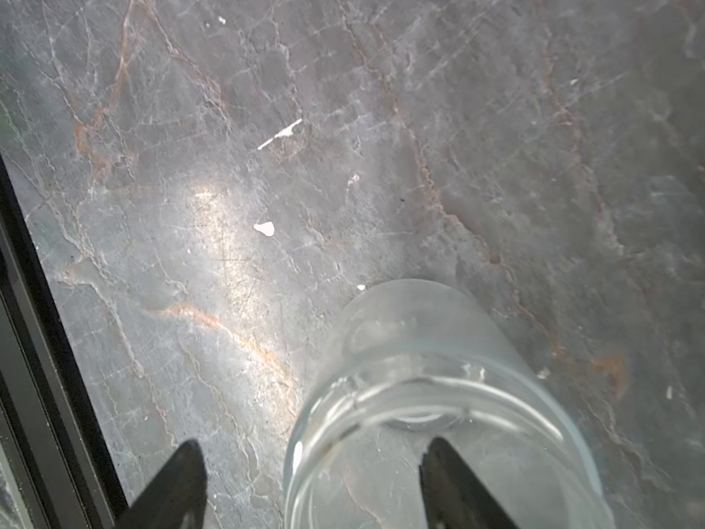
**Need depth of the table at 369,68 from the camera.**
18.0cm

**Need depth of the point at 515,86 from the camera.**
17.7cm

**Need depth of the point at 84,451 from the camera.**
22.9cm

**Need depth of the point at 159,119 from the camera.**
19.1cm

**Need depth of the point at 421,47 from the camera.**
17.7cm

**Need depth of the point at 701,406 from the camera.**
19.6cm

